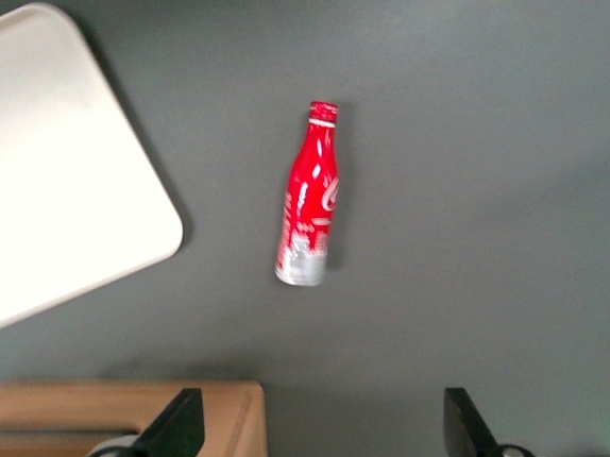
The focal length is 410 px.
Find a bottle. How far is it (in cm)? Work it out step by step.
Location: (312, 181)
Opposite edges: (296, 284), (326, 102)
Size in pixels = sqrt((326 - 296)^2 + (284 - 102)^2) = 184 px
Physical size ≈ 18.9 cm
Distance = focal length * physical size / size in pixels = 410 * 18.9 / 184 = 42.1 cm
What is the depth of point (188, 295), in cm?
47.9
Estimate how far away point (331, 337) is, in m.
0.50
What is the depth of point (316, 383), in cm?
51.8
